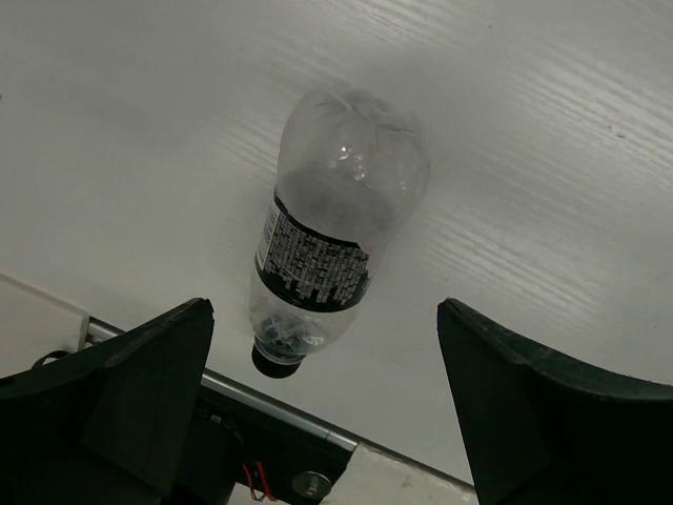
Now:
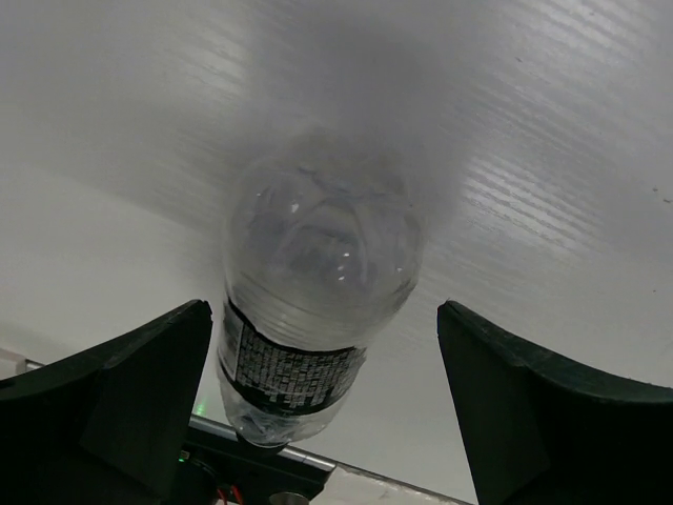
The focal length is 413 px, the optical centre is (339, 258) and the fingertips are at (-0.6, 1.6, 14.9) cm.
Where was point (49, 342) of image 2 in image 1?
[111, 296]
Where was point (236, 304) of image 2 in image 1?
[278, 195]
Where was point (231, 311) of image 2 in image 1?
[274, 204]
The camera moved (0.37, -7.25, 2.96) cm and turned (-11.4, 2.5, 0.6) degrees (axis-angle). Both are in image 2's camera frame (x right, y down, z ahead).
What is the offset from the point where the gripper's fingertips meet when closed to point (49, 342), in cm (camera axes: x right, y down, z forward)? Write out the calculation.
Match in image 1: (111, 296)
Lens distortion: small
With the camera's turn undone = (111, 296) rotated by (11.4, -2.5, -0.6) degrees = (87, 216)
Shift in y = 216 − 342 = -126 px
Pixels from centre = 216 − 258 = -42 px
Depth = (focal length × move down − pixels from centre × move ahead) ÷ shift = (413 × (-7.25) − (-42) × 2.96) ÷ (-126) = (-2994.25 − (-124.32)) ÷ (-126) = -2869.93 ÷ (-126) = 22.8 cm
Right of the camera ≈ -16.2 cm
Down from the camera ≈ 4.7 cm
Offset = (right, down, depth) − fingertips = (-16.2, 4.7, 22.8) − (-0.6, 1.6, 14.9) = (-15.6, 3.1, 7.9) cm
Is that point where the fingertips would close? no
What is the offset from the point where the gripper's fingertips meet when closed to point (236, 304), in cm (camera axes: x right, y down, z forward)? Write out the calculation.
Match in image 1: (278, 195)
Lens distortion: small
With the camera's turn undone = (278, 195) rotated by (11.4, -2.5, -0.6) degrees = (255, 107)
Shift in y = 107 − 304 = -197 px
Pixels from centre = 107 − 258 = -151 px
Depth = (focal length × move down − pixels from centre × move ahead) ÷ shift = (413 × (-7.25) − (-151) × 2.96) ÷ (-197) = (-2994.25 − (-446.96)) ÷ (-197) = -2547.29 ÷ (-197) = 12.9 cm
Right of the camera = (x − centre x) × depth ÷ focal length = (236 − 339) × 12.9 ÷ 413 = -3.2 cm
Down from the camera = (y − centre y) × depth ÷ focal length = (304 − 258) × 12.9 ÷ 413 = 1.4 cm
Offset = (right, down, depth) − fingertips = (-3.2, 1.4, 12.9) − (-0.6, 1.6, 14.9) = (-2.6, -0.2, -2.0) cm
Is that point where the fingertips would close? maybe
